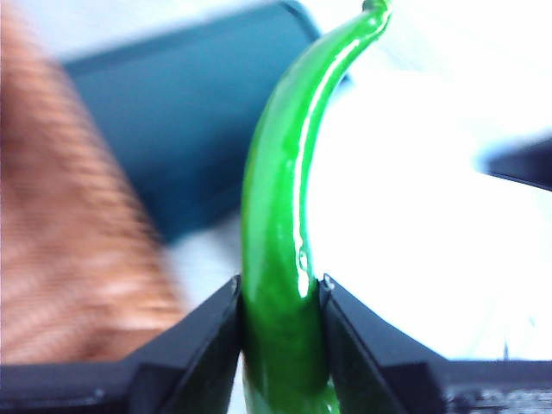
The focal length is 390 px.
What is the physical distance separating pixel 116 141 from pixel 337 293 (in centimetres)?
24.1

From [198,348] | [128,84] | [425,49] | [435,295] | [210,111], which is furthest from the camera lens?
[425,49]

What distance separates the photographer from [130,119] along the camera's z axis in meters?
0.30

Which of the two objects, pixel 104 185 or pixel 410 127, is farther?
pixel 410 127

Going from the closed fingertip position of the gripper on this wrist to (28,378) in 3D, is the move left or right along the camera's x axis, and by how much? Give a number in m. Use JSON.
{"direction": "left", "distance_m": 0.036}

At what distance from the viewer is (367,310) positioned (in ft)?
0.34

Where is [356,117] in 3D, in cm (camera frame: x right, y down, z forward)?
(7.7, -9.4, 40.8)

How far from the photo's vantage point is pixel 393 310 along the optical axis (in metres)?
0.36

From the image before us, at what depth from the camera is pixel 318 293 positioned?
0.397ft

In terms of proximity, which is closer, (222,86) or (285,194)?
(285,194)

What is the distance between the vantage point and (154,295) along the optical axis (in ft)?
0.75

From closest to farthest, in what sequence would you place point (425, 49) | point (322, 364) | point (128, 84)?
point (322, 364), point (128, 84), point (425, 49)

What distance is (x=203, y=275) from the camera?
0.981 ft

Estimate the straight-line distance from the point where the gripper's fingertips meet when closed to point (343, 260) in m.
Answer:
0.23

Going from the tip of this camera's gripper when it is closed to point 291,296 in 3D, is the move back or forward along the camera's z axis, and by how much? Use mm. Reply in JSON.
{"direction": "back", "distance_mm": 18}

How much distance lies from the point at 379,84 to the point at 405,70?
0.05 metres

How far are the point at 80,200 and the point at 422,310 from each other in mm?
308

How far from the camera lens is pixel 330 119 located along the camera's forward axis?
391mm

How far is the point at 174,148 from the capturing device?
12.31 inches

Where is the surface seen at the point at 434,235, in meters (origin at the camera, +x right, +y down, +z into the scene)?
(0.158, 0.029, 0.409)

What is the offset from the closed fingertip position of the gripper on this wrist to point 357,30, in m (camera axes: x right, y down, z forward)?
(0.028, -0.092, 0.013)

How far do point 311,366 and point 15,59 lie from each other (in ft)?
0.80

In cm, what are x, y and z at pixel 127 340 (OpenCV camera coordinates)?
(-9.7, 8.3, 24.5)

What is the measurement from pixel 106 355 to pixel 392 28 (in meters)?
0.45

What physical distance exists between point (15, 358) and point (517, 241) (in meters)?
0.49

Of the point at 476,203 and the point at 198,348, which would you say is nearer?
the point at 198,348

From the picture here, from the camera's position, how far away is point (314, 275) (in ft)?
0.40
